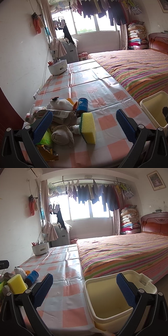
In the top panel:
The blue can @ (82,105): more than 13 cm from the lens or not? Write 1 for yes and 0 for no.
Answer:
1
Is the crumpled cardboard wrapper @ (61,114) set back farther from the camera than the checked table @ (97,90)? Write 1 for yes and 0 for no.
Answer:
0
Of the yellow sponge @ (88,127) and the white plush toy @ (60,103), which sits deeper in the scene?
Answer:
The white plush toy.
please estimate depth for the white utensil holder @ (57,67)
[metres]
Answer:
Its depth is about 0.751 m.
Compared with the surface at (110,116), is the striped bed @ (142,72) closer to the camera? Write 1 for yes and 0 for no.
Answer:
0
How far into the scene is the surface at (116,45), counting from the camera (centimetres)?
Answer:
Estimated at 256.8 cm.
